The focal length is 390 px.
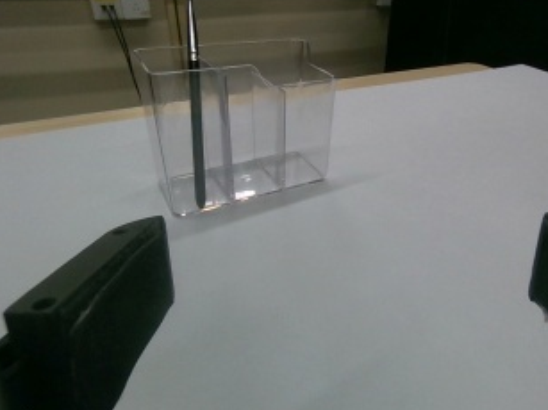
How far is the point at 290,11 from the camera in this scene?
5.081ft

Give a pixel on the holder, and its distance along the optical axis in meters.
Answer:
(238,125), 0.259 meters

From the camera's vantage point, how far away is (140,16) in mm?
1306

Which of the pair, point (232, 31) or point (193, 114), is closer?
point (193, 114)

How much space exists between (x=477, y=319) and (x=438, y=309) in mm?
21

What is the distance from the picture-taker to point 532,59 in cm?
108.9

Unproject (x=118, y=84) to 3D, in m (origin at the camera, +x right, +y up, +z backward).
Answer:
(-0.531, 0.416, -1.391)

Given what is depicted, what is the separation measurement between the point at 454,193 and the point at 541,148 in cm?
15.2

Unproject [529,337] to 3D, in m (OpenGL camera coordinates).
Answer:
(0.135, -0.071, -0.191)

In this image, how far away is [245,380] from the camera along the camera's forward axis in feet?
0.589

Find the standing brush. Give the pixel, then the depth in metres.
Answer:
[197, 116], 0.244 metres

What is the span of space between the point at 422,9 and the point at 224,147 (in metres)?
1.379

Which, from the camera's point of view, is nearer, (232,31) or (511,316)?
(511,316)

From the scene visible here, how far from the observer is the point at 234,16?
1.467 metres

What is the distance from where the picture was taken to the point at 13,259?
0.822ft

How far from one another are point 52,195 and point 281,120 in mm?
183

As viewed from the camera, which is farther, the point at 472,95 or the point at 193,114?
the point at 472,95

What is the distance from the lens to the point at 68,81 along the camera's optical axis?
1.322 metres

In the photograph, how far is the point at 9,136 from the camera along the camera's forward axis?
1.466ft
